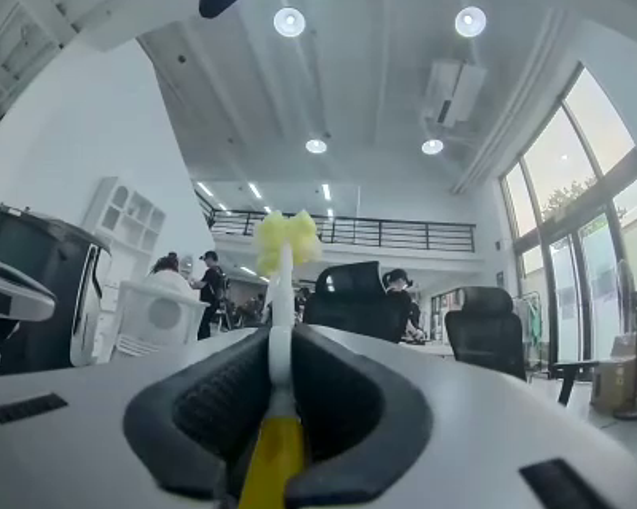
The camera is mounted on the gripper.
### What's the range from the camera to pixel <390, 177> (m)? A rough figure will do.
Roughly 6.15 meters.

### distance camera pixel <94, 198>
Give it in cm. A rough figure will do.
194 centimeters from the camera.

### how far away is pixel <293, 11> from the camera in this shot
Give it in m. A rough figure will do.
Maybe 2.46 meters.

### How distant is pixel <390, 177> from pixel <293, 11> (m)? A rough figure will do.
It comes to 4.59 meters.

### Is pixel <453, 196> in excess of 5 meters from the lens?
yes

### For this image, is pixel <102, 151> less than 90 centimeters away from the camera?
no

